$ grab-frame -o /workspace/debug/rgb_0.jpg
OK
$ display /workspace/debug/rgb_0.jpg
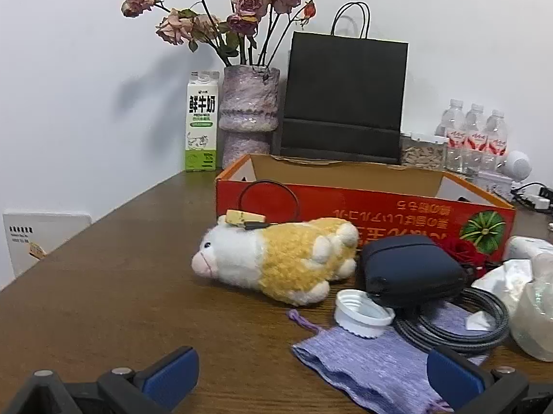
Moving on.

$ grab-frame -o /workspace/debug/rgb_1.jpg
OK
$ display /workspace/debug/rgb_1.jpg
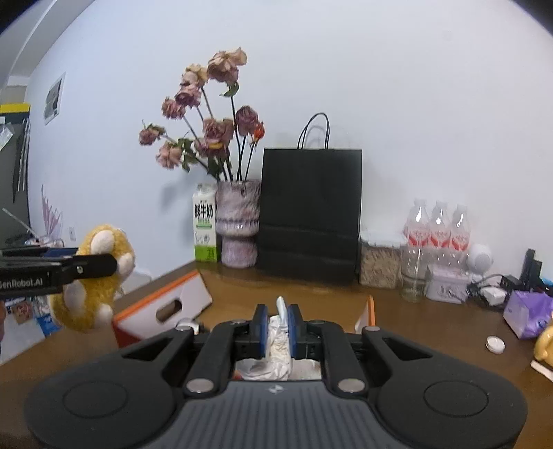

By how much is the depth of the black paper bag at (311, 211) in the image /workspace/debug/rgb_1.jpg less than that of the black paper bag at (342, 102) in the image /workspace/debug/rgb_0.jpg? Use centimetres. 10.3 cm
